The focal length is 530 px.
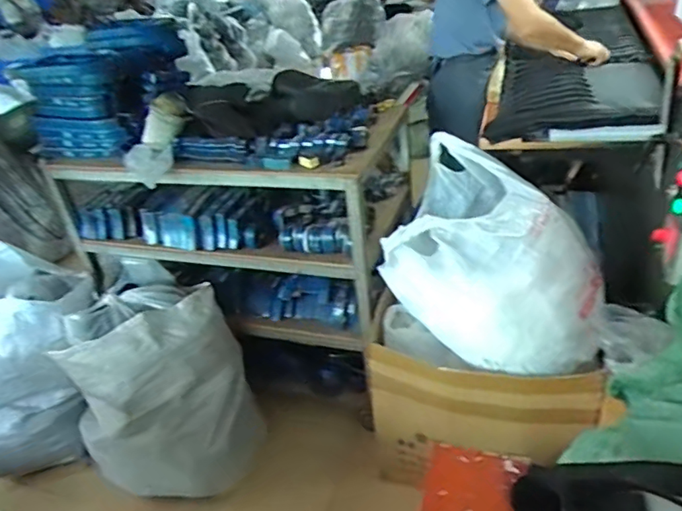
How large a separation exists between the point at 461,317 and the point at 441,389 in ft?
0.692

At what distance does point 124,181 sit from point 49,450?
88.5 centimetres

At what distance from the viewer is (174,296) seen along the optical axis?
5.356ft

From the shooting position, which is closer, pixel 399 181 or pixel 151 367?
pixel 151 367

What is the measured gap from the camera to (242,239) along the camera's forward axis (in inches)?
63.81

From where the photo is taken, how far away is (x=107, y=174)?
157.6 centimetres

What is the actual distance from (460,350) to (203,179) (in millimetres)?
884

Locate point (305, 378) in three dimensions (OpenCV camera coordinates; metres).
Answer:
(-0.119, 0.413, 1.775)

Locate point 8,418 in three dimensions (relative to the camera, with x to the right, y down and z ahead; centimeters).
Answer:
(-102.1, 50.0, 162.5)

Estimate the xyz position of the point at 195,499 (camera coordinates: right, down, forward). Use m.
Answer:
(-0.450, 0.757, 1.641)

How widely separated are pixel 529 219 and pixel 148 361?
108.7 centimetres

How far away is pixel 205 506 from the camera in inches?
64.67

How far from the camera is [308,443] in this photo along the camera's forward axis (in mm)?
1721

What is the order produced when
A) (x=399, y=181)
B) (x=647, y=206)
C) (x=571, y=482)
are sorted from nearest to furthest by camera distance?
(x=571, y=482), (x=399, y=181), (x=647, y=206)

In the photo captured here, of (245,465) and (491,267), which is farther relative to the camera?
(245,465)

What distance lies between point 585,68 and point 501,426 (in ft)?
3.817

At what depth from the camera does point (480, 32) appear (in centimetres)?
181.9

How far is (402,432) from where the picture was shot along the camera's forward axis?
61.40 inches

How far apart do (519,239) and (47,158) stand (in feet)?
4.547

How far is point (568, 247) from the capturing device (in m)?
1.384

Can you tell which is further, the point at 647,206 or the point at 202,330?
the point at 647,206

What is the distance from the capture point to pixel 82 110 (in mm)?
1472

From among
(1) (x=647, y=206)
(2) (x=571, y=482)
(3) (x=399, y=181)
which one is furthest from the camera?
(1) (x=647, y=206)
